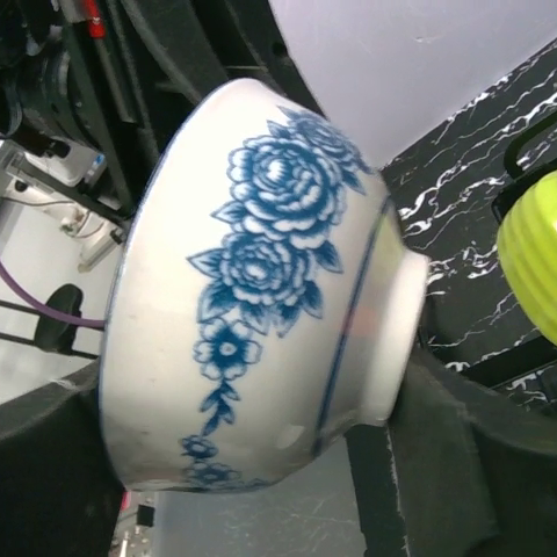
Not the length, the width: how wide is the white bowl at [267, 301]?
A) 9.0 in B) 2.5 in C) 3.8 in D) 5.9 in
B

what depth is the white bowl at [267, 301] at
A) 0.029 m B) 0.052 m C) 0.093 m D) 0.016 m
C

